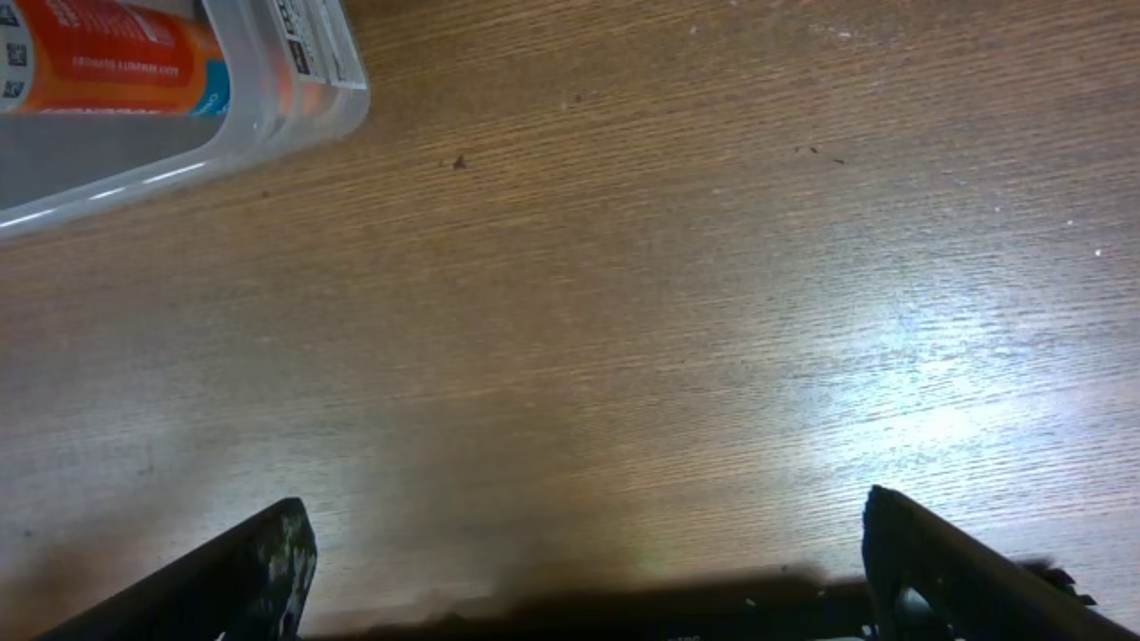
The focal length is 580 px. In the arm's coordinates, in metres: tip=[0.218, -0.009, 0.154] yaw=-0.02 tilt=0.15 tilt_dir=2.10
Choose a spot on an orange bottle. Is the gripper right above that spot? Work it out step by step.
Orange bottle: at (100, 56)
Going straight down, the gripper lands at: (596, 286)
Offset right in the picture: about -0.110 m
Offset up in the picture: about 0.080 m
Picture right, in the arm's axes = (cos(yaw), sin(yaw)) = (cos(-0.02), sin(-0.02)) = (1.000, -0.020)
Picture up, in the arm's axes = (-sin(yaw), cos(yaw)) = (0.020, 1.000)
Move = offset right * picture right + offset up * picture up = -0.110 * (1.000, -0.020) + 0.080 * (0.020, 1.000) = (-0.108, 0.082) m
New position = tip + move = (0.218, -0.009) + (-0.108, 0.082) = (0.110, 0.073) m
Length of the move = sqrt((-0.108)^2 + 0.082^2) = 0.136 m
Lined up (within 0.02 m)? 0.136 >= 0.02, so no
